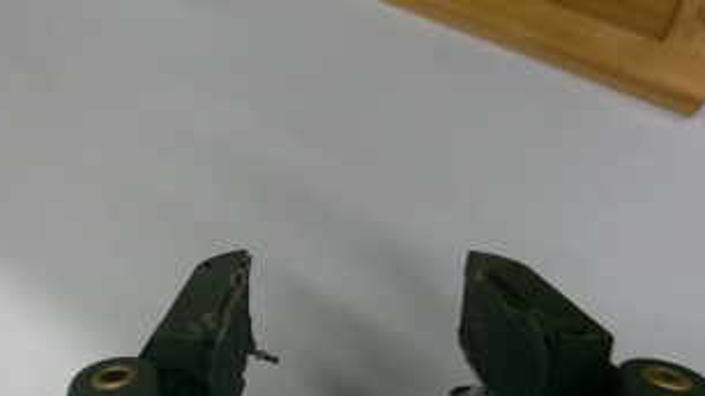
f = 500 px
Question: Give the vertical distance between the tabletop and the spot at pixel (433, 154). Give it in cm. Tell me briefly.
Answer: It's 0.0 cm up.

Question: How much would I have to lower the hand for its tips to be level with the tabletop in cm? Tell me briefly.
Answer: I'd estimate 4.1 cm.

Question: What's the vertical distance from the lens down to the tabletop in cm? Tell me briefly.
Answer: The camera is at 14.6 cm.

